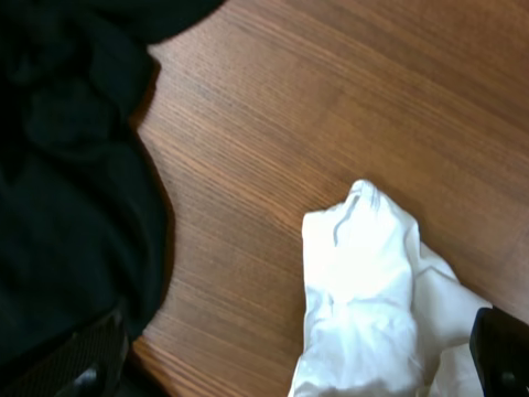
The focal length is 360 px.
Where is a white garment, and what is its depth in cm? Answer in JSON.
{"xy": [392, 308], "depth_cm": 22.1}
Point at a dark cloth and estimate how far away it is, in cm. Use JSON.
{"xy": [60, 222], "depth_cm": 22.7}
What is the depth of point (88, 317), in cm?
23.6
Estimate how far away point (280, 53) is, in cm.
23.2
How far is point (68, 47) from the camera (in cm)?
20.5
